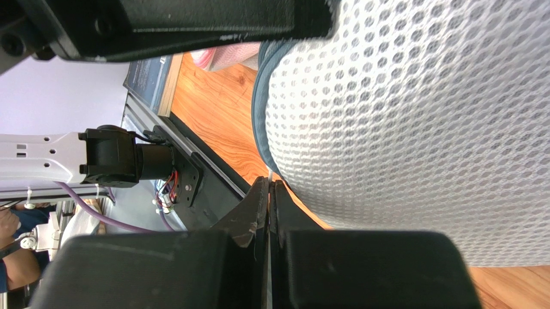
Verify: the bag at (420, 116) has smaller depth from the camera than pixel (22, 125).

yep

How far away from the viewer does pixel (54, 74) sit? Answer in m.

It's 0.59 m away.

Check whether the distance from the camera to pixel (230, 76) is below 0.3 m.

nope

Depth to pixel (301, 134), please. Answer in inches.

Looks like 4 in.

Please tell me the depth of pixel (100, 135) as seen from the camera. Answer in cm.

Looks like 40 cm.

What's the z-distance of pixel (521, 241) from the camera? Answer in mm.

The camera is 132 mm from pixel (521, 241).

